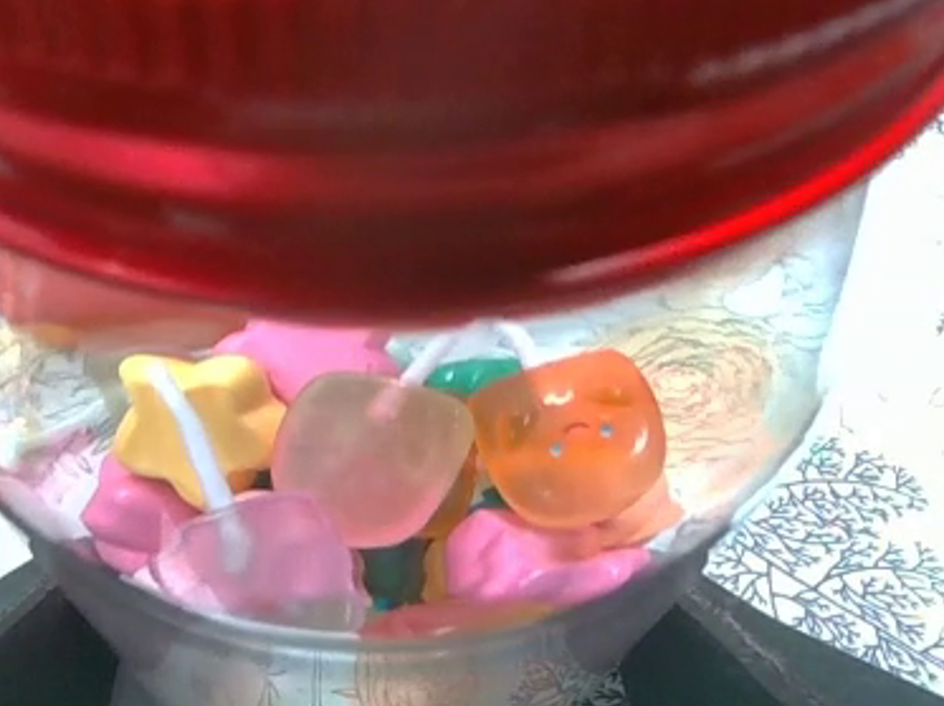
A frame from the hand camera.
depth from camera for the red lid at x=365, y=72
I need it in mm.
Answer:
42
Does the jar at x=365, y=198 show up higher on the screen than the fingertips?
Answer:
Yes.
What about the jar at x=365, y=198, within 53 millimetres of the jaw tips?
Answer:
No.
